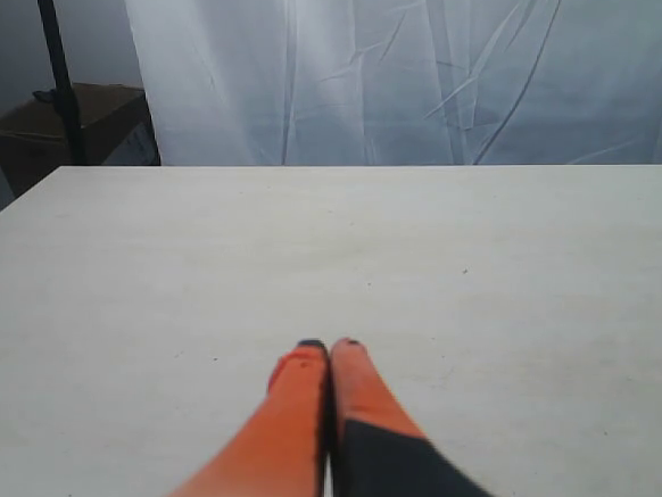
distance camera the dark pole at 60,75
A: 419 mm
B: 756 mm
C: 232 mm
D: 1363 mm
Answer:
B: 756 mm
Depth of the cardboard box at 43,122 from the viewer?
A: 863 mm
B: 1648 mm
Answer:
A: 863 mm
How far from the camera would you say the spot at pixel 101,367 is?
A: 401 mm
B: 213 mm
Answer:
A: 401 mm
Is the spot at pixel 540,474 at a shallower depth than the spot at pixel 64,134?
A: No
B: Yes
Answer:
B: Yes
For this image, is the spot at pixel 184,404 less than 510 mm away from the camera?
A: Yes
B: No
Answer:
A: Yes
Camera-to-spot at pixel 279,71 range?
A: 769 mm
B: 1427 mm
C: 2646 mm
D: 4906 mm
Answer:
A: 769 mm
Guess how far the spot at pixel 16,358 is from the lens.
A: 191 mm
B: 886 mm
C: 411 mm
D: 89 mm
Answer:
C: 411 mm
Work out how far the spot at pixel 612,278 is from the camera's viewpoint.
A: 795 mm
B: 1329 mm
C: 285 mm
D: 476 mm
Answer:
D: 476 mm
